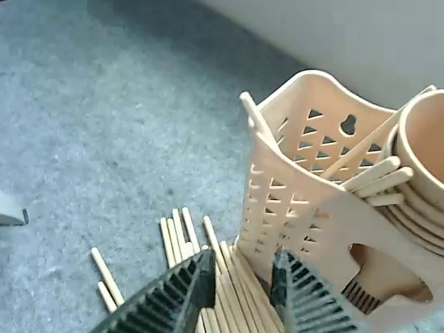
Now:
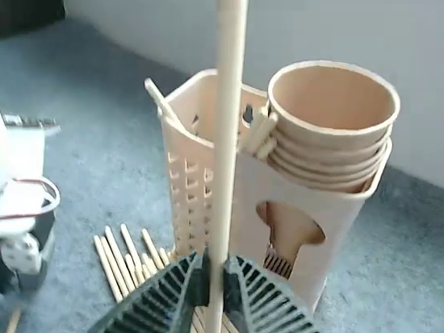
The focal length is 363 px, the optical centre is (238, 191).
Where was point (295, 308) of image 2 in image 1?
on the gripper
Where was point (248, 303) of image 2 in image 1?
on the gripper
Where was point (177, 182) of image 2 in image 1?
[255, 192]
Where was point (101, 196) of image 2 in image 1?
[164, 171]
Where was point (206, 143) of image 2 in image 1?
[302, 170]
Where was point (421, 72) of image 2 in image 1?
out of view
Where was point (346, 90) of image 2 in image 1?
out of view
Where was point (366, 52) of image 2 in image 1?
out of view
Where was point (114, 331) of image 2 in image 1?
on the gripper
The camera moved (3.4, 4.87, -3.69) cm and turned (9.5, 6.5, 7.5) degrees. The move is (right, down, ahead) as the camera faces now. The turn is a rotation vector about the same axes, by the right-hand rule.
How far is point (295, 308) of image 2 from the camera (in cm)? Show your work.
Match in image 1: it moves with the camera, so can't triangulate
Estimated depth ≈ 9.6 cm
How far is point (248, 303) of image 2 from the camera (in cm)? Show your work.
Match in image 1: it moves with the camera, so can't triangulate
Estimated depth ≈ 9.9 cm
